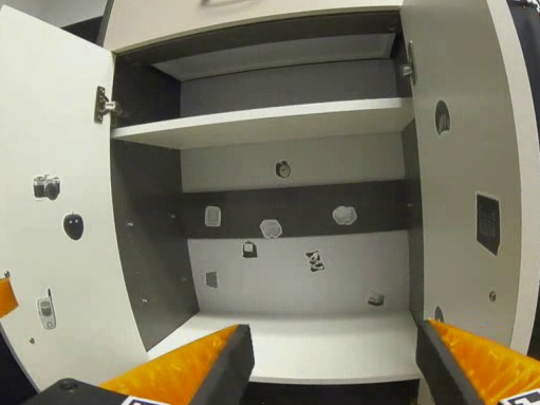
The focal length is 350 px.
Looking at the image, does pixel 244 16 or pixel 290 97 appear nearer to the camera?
pixel 244 16

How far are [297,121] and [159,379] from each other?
0.423 metres

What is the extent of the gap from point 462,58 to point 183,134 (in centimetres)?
43.1

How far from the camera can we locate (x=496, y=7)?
0.130 m

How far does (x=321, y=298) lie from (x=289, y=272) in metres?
0.096

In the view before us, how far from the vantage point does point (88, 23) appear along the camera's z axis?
0.857 meters

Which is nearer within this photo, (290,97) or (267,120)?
(267,120)

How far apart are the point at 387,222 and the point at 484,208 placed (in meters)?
0.468

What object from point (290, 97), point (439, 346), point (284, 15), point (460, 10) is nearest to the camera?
point (439, 346)

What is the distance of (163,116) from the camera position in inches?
25.03

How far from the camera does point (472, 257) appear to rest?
221 mm

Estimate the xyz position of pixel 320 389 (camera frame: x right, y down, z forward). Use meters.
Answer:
(0.089, 0.465, 0.630)

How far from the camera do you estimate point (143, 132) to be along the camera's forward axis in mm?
474

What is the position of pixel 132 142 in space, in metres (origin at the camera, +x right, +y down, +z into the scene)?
(-0.237, -0.109, 0.534)

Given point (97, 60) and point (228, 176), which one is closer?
point (97, 60)

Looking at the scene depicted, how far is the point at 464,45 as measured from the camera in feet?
0.604

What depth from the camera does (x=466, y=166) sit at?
0.224 m

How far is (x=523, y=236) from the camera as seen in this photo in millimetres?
140

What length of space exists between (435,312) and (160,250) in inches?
19.06

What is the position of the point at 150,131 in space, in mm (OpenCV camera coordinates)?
(-181, -114, 472)

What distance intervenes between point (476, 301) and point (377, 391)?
1.742 feet

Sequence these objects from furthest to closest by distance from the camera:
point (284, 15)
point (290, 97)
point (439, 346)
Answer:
point (290, 97) → point (284, 15) → point (439, 346)

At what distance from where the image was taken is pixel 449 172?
269 millimetres
